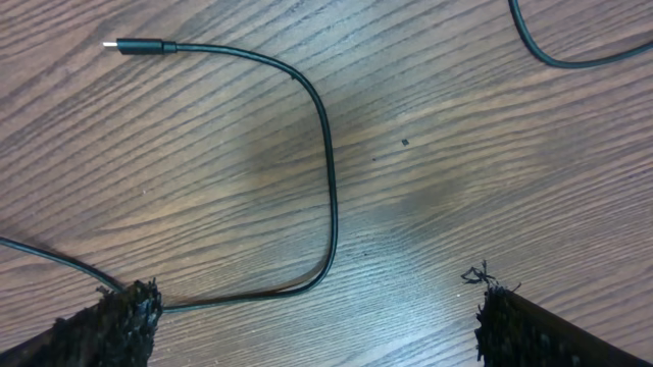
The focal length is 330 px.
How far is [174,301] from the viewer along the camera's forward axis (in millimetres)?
249

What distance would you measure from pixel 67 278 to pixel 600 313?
40.1 cm

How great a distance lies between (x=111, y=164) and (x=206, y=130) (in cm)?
7.1

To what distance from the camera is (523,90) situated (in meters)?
0.209

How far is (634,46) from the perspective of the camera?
0.203 metres

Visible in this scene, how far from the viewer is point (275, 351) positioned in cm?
25.9

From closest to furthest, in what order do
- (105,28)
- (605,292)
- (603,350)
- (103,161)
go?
(603,350)
(105,28)
(103,161)
(605,292)

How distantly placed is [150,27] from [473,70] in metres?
0.203

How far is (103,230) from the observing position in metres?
0.235

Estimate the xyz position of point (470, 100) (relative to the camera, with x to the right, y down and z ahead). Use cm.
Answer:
(9.4, -5.2, 21.1)

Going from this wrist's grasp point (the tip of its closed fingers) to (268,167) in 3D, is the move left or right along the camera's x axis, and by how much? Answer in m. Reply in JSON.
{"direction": "left", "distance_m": 0.037}

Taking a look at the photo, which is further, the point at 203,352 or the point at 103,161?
the point at 203,352

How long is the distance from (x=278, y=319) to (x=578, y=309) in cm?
22.7

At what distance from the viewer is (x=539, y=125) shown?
0.705 ft

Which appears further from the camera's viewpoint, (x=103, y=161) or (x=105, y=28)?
(x=103, y=161)

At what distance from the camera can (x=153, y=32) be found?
203 mm

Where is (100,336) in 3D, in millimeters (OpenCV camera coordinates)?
(-48, 33, 70)

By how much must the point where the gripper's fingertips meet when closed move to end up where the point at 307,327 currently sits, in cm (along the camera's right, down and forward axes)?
(-1.2, 7.7, 15.8)

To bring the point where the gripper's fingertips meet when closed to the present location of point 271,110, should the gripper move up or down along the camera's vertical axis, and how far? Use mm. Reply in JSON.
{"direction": "up", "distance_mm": 81}

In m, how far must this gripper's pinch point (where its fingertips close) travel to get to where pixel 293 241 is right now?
0.143

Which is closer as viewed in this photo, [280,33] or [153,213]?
[280,33]

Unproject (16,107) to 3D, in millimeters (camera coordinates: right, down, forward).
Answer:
(-200, -49, 214)

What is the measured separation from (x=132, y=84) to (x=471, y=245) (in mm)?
254

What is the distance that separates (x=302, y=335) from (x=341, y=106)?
17.5 centimetres

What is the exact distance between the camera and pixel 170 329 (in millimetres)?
255

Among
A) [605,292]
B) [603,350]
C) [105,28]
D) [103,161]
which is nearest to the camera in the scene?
[603,350]

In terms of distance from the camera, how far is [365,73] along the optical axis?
8.18 inches
